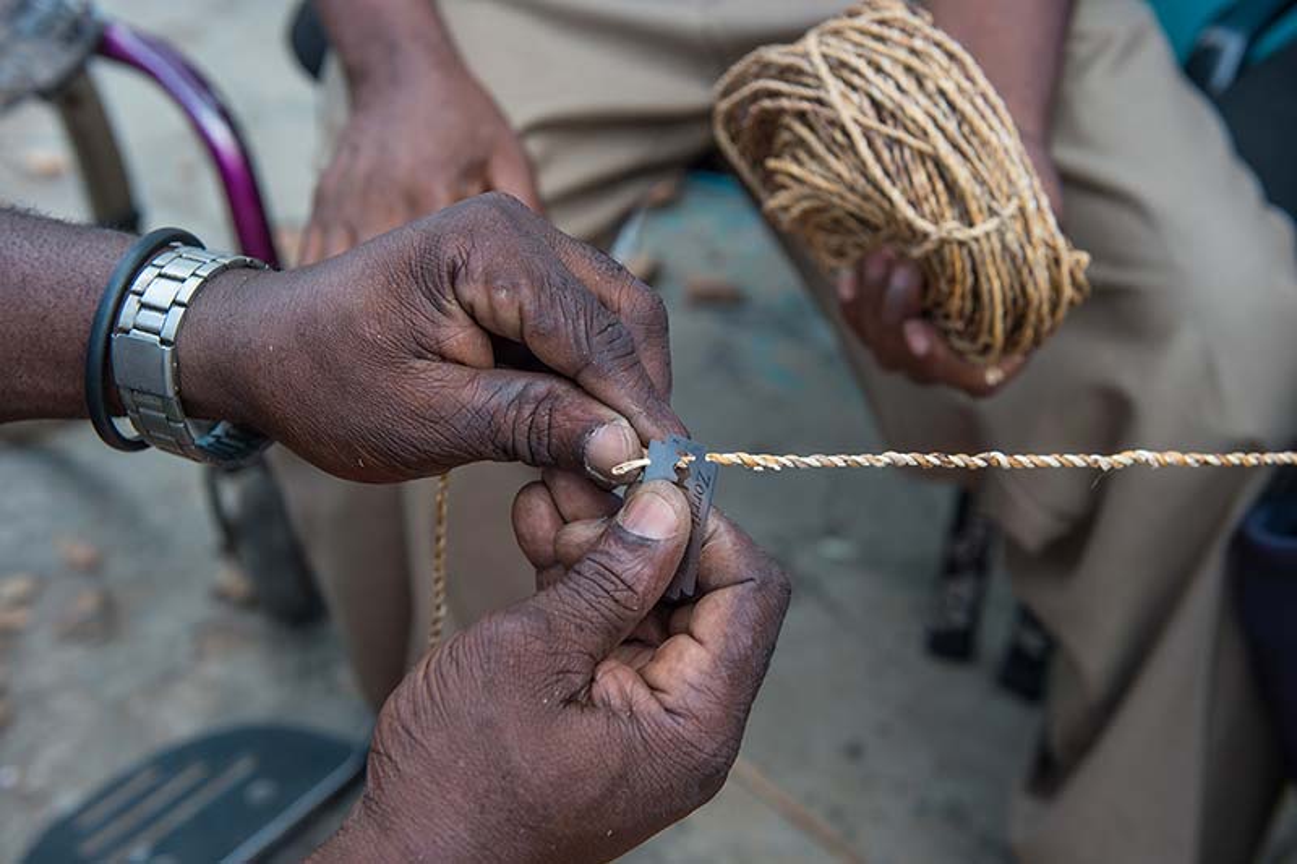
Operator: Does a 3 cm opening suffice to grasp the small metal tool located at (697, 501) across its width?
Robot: Yes.
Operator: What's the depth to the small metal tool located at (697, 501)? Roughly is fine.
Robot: 55 cm.
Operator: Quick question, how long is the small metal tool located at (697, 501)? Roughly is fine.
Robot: 5 cm.
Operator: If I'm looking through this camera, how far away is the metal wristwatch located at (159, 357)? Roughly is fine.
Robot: 57 cm.
